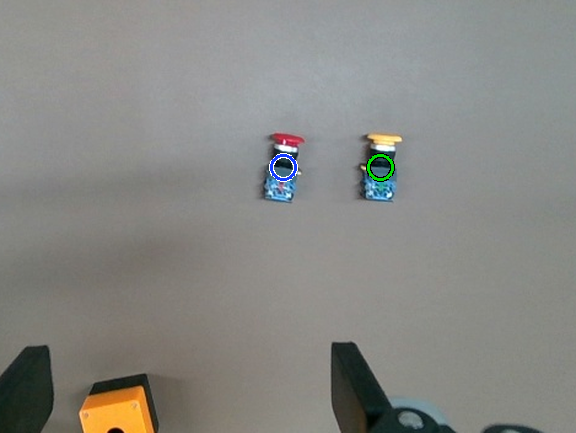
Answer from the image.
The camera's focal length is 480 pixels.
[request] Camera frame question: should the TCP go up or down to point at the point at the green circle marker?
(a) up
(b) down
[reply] (a) up
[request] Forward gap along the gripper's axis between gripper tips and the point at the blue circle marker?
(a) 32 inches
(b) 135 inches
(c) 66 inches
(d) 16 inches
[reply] (d) 16 inches
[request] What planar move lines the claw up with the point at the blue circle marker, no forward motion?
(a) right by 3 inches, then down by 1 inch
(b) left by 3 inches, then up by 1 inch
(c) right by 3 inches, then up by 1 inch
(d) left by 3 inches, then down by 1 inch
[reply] (c) right by 3 inches, then up by 1 inch
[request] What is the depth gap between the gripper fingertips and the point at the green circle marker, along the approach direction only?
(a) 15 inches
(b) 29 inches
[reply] (a) 15 inches
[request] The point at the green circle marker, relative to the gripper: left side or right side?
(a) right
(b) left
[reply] (a) right
